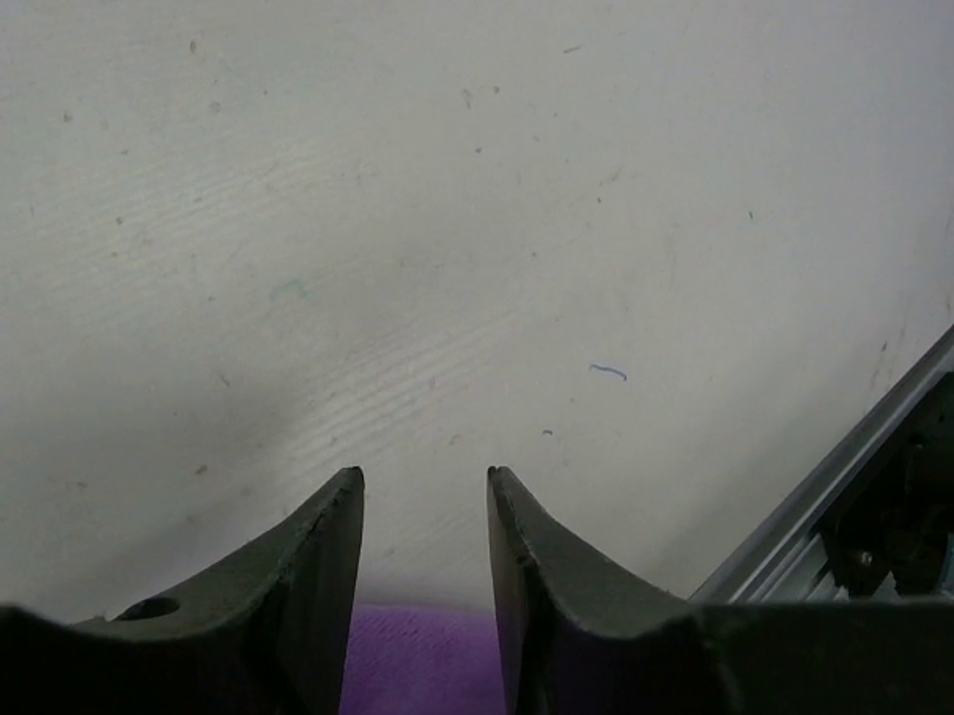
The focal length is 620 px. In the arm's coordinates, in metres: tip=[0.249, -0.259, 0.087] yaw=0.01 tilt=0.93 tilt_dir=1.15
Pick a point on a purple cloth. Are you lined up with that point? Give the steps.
Purple cloth: at (424, 682)
Where the gripper would land if lowered vertically: (326, 435)
Gap right in the image: about 0.024 m
Gap up in the image: about -0.082 m
Image right, in the arm's axes = (cos(yaw), sin(yaw)) = (cos(0.01), sin(0.01)) = (1.000, 0.010)
Image up, in the arm's axes = (-sin(yaw), cos(yaw)) = (-0.010, 1.000)
Move = gap right * image right + gap up * image up = 0.024 * (1.000, 0.010) + (-0.082) * (-0.010, 1.000) = (0.025, -0.082) m
Goal = tip + move = (0.249, -0.259) + (0.025, -0.082) = (0.274, -0.341) m
Distance to move = sqrt(0.025^2 + (-0.082)^2) = 0.086 m
Lined up (within 0.02 m)? 0.086 >= 0.02, so no
